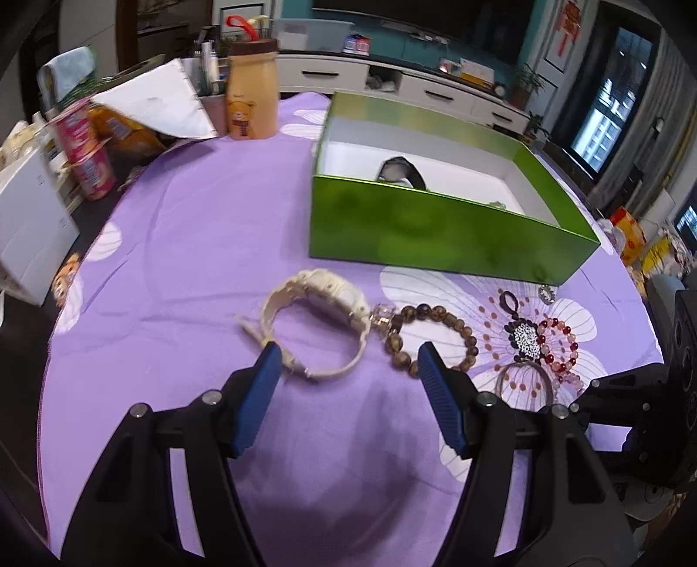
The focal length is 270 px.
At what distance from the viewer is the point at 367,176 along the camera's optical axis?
28.1 cm

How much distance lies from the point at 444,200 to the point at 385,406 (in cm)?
13.1

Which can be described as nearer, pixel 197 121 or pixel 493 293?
pixel 493 293

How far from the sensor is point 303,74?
1.328m

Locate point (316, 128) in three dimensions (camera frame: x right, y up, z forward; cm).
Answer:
(-4.6, 21.9, 34.9)

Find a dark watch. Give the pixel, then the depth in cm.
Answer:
[401,172], 27.2 cm

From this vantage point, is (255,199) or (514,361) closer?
(514,361)

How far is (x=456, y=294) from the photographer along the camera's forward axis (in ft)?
0.670

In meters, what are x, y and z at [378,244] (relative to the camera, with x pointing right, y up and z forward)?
(0.022, 0.023, 0.191)

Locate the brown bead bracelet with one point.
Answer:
(400, 359)

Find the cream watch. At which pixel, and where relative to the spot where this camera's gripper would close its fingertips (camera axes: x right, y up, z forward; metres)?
(320,320), offset (-0.018, 0.006, 0.044)

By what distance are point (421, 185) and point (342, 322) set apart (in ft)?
0.570

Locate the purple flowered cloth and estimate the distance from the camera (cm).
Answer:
(196,244), 19.4 cm

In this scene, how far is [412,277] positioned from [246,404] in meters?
0.162

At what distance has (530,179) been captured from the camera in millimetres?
286

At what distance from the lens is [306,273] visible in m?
0.153

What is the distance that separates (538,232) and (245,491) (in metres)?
0.265

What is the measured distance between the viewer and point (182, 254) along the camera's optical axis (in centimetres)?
18.6

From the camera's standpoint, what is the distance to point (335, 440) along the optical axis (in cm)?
13.0

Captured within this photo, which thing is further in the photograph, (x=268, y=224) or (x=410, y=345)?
(x=268, y=224)

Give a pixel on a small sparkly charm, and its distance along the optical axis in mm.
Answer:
(382, 314), 165 mm

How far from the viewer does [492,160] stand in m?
0.326
